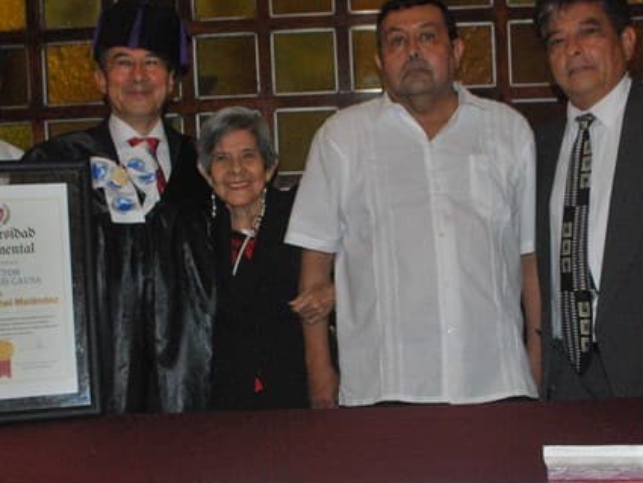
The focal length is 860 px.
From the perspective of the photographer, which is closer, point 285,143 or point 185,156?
point 185,156

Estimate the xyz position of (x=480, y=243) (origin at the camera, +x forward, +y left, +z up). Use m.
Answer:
(2.19, -0.41, 0.00)

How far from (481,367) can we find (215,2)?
227cm

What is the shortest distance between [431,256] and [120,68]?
1.04 meters

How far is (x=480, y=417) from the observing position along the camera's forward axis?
1.64m

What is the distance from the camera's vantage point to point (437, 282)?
216cm

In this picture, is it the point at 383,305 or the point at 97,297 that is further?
the point at 383,305

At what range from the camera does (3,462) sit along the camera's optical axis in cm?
145

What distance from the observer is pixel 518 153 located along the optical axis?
2297 millimetres

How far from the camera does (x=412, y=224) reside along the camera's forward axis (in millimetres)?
2197

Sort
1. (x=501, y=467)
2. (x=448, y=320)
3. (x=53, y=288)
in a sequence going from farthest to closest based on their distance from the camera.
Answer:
(x=448, y=320)
(x=53, y=288)
(x=501, y=467)

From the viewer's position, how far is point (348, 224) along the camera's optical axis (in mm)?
2301

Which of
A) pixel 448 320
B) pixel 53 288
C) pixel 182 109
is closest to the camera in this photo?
pixel 53 288

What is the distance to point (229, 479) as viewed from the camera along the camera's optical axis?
134cm

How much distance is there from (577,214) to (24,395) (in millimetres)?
1371

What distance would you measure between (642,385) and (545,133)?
75 centimetres

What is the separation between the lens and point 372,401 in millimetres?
2190

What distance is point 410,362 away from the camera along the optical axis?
217 cm

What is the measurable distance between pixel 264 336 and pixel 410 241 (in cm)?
48

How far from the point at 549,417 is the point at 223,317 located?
97 cm

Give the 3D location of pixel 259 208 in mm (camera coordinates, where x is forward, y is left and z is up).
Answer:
(2458, 177, 95)

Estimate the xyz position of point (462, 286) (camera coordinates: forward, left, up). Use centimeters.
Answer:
(216, -36, -11)

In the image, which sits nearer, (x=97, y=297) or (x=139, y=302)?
(x=97, y=297)
